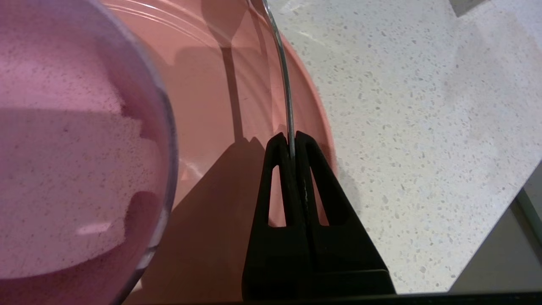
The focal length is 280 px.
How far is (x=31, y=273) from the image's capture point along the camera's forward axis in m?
0.105

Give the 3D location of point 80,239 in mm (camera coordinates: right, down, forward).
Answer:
(-76, 34, 110)

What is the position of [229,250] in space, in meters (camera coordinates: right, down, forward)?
(-0.019, 0.046, 0.132)

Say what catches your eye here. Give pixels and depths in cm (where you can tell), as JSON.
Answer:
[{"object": "pink bowl", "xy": [72, 140], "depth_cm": 11.8}, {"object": "fork", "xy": [285, 80]}, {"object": "flat pink plate", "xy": [237, 93], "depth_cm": 15.6}]

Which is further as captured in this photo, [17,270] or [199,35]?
[199,35]

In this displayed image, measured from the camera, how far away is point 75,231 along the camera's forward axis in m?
0.110

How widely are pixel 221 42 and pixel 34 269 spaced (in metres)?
0.135

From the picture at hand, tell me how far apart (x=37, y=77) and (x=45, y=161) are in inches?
1.47

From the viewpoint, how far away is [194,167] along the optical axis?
0.452 ft

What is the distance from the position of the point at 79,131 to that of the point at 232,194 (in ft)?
0.240

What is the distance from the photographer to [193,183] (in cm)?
13.6

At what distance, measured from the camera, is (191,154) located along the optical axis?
0.138m

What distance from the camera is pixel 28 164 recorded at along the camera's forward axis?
0.368 ft

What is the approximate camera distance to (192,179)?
0.447 ft

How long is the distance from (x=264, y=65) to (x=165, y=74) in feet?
0.178

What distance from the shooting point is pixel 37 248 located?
0.106 meters
